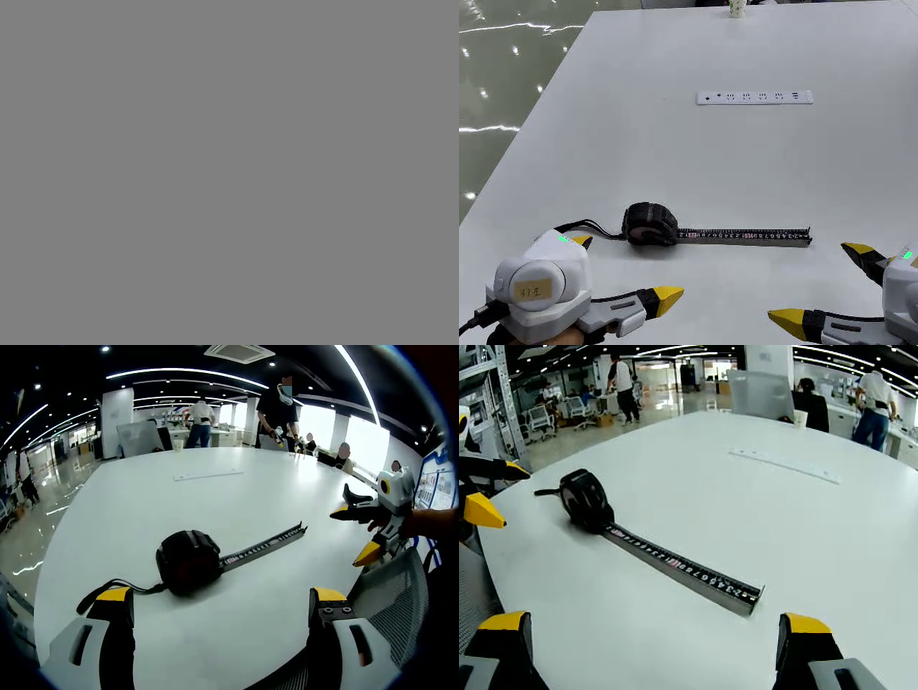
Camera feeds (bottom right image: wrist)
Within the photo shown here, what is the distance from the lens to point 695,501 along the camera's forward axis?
0.367 meters

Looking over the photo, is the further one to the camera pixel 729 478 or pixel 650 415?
pixel 650 415

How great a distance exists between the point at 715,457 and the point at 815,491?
0.844 ft

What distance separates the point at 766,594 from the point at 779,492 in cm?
23.3

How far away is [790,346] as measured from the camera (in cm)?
328.6

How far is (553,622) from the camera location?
18.1 cm

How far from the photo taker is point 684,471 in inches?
18.43

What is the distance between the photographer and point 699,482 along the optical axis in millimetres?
423

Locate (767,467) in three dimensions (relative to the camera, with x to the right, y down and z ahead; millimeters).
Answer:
(188, -113, 485)

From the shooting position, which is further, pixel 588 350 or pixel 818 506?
pixel 588 350

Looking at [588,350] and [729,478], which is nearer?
[729,478]

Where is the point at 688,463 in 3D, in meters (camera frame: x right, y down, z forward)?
(0.002, -0.124, 0.500)

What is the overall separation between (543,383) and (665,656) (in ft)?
19.812

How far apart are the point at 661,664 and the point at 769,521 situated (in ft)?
0.817

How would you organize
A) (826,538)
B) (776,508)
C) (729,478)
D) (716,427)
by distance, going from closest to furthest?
(826,538)
(776,508)
(729,478)
(716,427)

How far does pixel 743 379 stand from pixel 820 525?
1.080 metres

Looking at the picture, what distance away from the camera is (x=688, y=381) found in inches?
178.69

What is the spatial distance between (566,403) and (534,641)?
16.499 ft

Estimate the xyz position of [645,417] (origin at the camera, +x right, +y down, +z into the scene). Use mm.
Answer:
(-782, -1929, 3887)

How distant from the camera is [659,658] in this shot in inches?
6.52

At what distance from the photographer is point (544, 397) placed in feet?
12.490

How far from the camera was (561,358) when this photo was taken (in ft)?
12.137

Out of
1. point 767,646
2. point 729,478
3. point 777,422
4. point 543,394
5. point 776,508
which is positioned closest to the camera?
point 767,646
